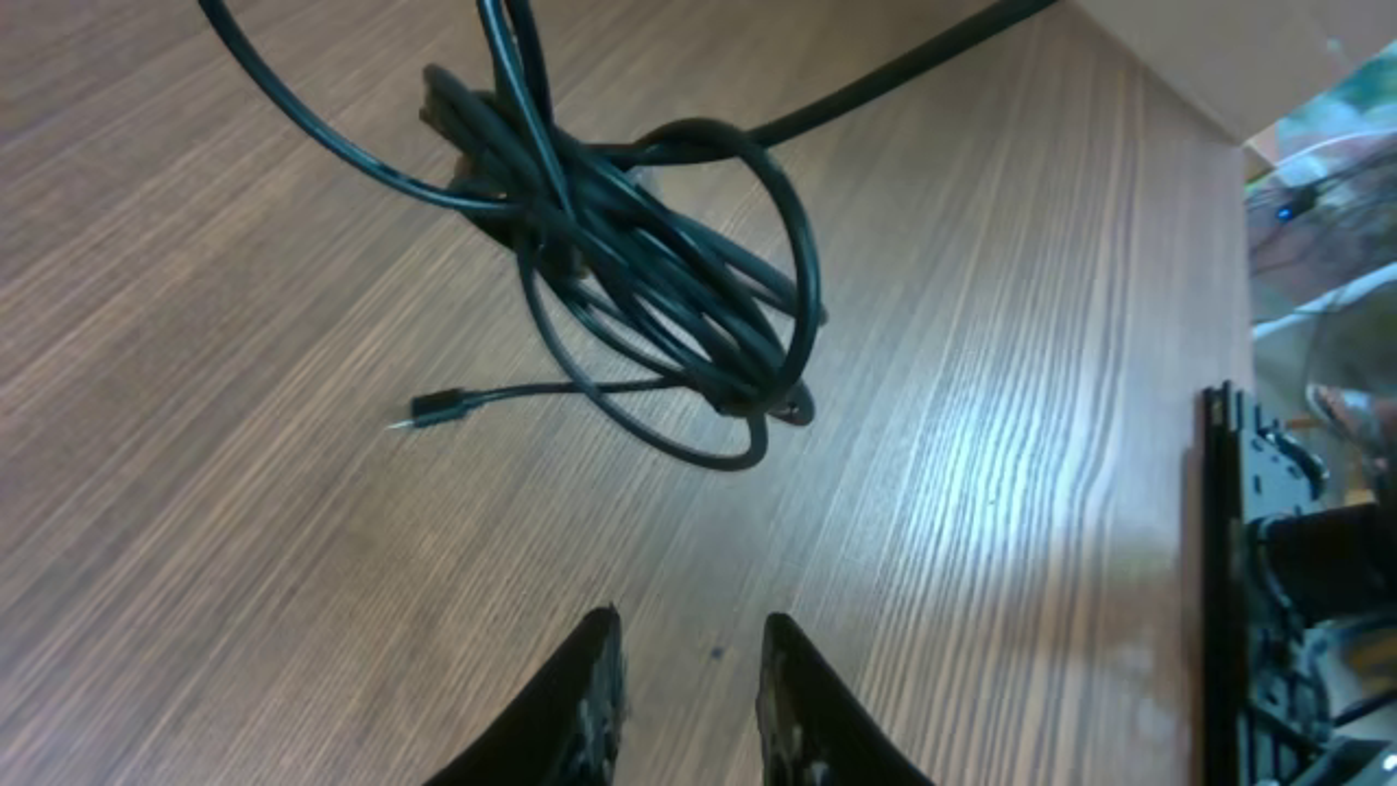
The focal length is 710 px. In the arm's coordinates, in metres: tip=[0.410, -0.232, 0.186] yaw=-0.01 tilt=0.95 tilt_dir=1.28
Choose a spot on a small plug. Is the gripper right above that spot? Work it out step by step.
Small plug: at (439, 407)
Spot straight below the gripper: (503, 696)
Offset right in the picture ≈ -0.040 m
Offset up in the picture ≈ 0.111 m
Picture right, in the arm's axes = (cos(yaw), sin(yaw)) = (cos(-0.01), sin(-0.01)) = (1.000, -0.010)
Picture up, in the arm's axes = (-sin(yaw), cos(yaw)) = (0.010, 1.000)
Move = offset right × picture right + offset up × picture up = -0.040 × (1.000, -0.010) + 0.111 × (0.010, 1.000) = (-0.039, 0.111) m
Target = tip + move = (0.410, -0.232) + (-0.039, 0.111) = (0.371, -0.121) m
Length of the move = √((-0.039)² + 0.111²) = 0.118 m
Lined up (within 0.02 m)? 0.118 ≥ 0.02, so no
